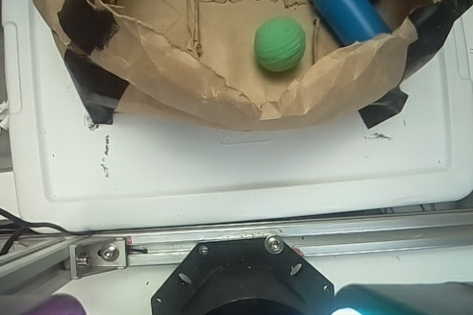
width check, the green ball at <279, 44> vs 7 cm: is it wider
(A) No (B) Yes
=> (A) No
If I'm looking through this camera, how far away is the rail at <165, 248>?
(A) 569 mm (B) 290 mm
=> (B) 290 mm
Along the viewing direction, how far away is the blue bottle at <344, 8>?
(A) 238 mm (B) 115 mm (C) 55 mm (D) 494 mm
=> (A) 238 mm
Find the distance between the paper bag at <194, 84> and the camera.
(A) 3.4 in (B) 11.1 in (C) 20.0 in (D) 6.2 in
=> (D) 6.2 in
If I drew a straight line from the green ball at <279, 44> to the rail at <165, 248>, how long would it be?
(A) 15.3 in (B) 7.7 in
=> (B) 7.7 in
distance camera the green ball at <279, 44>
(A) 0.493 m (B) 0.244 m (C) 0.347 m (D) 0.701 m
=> (B) 0.244 m
